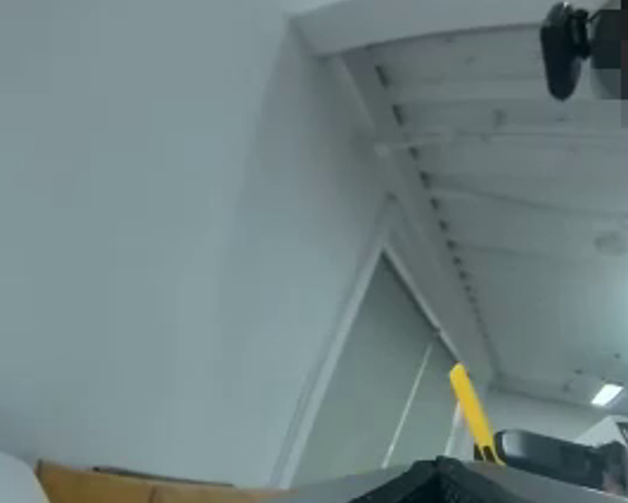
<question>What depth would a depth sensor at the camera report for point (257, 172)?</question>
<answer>About 1.35 m.</answer>
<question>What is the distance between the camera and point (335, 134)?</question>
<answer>About 1.64 m.</answer>
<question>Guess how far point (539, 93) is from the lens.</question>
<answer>About 1.27 m.</answer>
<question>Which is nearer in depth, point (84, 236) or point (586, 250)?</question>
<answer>Point (84, 236).</answer>
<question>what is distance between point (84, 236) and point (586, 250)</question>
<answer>About 2.37 m.</answer>
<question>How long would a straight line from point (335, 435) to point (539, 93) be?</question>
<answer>About 2.14 m.</answer>
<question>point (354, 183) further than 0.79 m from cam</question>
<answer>Yep.</answer>
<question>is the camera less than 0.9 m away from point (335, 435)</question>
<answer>Nope.</answer>
